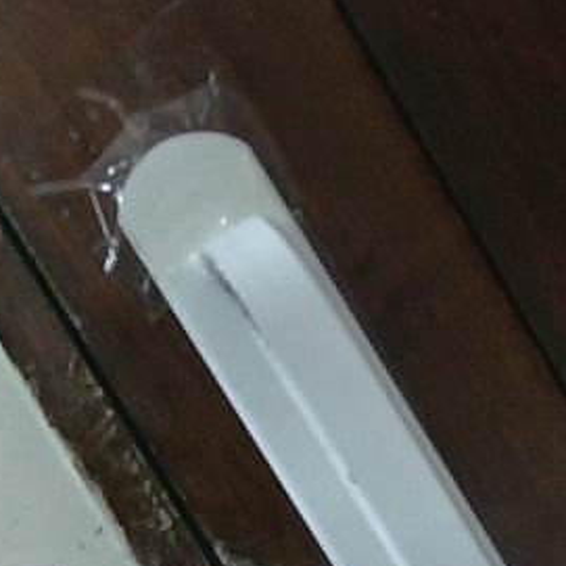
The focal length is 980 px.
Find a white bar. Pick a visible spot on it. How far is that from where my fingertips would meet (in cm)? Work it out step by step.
Where the fingertips would meet: pixel (356, 563), depth ≈ 15.9 cm
White bar: pixel (224, 251), depth ≈ 16.8 cm
Forward = object depth − fingertip depth = 16.8 − 15.9 = 0.9 cm
Right of the fingertips ≈ -2.2 cm
Down from the fingertips ≈ -5.1 cm
Distance = √(forward² + right² + down²) = √(0.9² + (-2.2)² + (-5.1)²) = 5.6 cm
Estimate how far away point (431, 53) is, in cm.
20.0
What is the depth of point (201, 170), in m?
0.189
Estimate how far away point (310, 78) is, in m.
0.197
